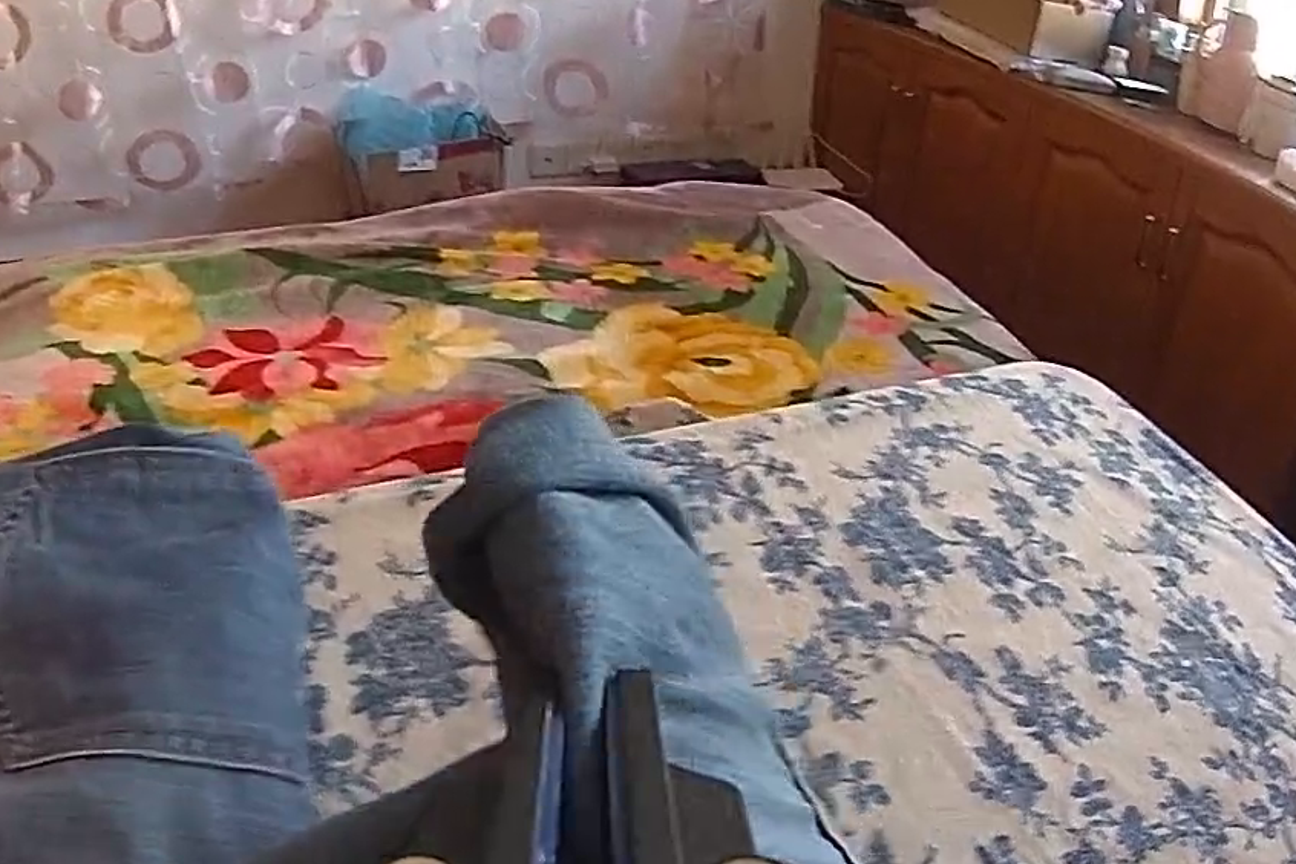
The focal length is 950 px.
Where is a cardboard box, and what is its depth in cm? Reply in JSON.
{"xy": [451, 169], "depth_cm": 185.2}
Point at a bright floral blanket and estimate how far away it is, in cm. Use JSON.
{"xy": [357, 350], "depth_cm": 111.2}
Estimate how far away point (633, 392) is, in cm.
105.2
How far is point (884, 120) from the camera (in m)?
2.051
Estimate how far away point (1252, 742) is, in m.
0.326
